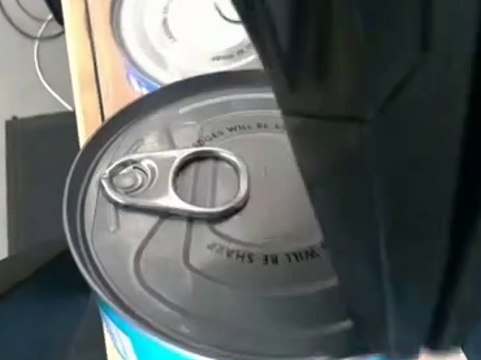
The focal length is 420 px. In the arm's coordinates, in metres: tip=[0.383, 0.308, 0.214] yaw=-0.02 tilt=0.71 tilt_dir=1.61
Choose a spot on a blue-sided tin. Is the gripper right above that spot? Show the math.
Blue-sided tin: at (194, 226)
Going straight down, the gripper lands at: (263, 238)
Error right in the picture ≈ -0.016 m
Error up in the picture ≈ 0.000 m
Picture right, in the arm's axes = (cos(yaw), sin(yaw)) = (cos(-0.02), sin(-0.02)) = (1.000, -0.020)
Picture up, in the arm's axes = (-sin(yaw), cos(yaw)) = (0.020, 1.000)
Move = error right × picture right + error up × picture up = -0.016 × (1.000, -0.020) + 0.000 × (0.020, 1.000) = (-0.016, 0.000) m
Goal = tip + move = (0.383, 0.308) + (-0.016, 0.000) = (0.367, 0.308) m
Distance to move = √((-0.016)² + 0.000²) = 0.016 m
Lined up (within 0.02 m)? 0.016 < 0.02, so yes
